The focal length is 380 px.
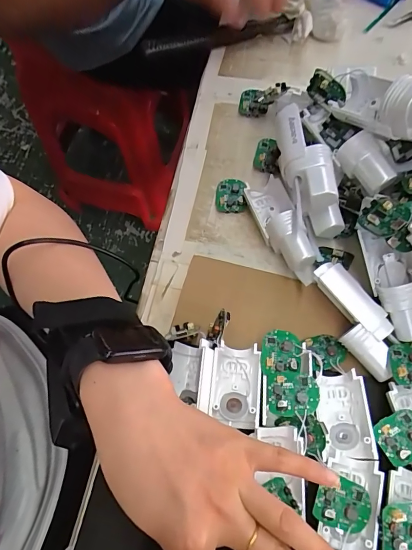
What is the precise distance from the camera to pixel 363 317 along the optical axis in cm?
27.4

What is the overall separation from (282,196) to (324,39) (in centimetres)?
23.9

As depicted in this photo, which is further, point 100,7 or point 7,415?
point 100,7

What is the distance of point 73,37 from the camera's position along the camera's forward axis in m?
0.67

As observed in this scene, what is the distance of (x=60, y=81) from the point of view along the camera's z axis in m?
0.77

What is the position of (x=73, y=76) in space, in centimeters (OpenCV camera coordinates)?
(-25.2, -37.8, 74.8)

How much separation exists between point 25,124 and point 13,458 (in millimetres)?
1308

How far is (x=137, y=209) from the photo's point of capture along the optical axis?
3.480ft

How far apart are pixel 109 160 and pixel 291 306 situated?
1146mm

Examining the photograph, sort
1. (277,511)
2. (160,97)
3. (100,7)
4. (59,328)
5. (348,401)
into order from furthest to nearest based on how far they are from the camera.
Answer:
1. (160,97)
2. (100,7)
3. (348,401)
4. (59,328)
5. (277,511)

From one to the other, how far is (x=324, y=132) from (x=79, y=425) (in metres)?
0.29

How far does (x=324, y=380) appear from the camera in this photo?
0.902 ft

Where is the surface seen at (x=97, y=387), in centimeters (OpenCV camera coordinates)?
(-6.1, 6.4, 21.5)

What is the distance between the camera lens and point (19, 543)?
326 millimetres

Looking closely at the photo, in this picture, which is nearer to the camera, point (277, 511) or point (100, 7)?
point (277, 511)

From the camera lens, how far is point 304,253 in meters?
0.29

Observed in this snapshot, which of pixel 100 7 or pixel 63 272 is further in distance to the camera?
pixel 100 7

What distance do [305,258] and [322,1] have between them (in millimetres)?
325

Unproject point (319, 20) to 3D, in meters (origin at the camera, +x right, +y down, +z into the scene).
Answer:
(0.122, -0.273, 0.418)

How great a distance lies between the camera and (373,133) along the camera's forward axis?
0.28 m

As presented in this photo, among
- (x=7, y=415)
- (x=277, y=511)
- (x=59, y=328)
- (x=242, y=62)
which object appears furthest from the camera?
(x=242, y=62)

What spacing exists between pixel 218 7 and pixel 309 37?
11.0cm

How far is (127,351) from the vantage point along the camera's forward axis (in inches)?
8.59
